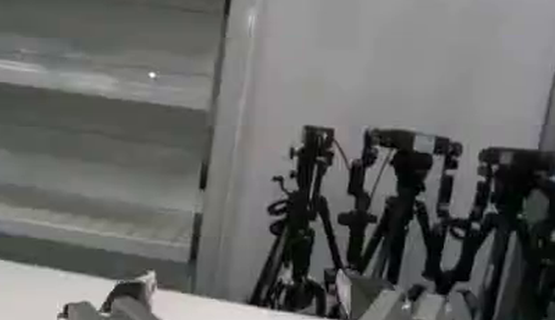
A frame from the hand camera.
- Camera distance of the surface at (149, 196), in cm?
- roughly 140.5 cm
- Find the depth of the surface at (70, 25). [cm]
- roughly 134.4 cm
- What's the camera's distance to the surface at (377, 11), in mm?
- roughly 1567 mm
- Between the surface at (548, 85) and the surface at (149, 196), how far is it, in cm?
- roughly 139.2 cm
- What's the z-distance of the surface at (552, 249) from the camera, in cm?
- roughly 123.4 cm
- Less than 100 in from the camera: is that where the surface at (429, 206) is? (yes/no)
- yes
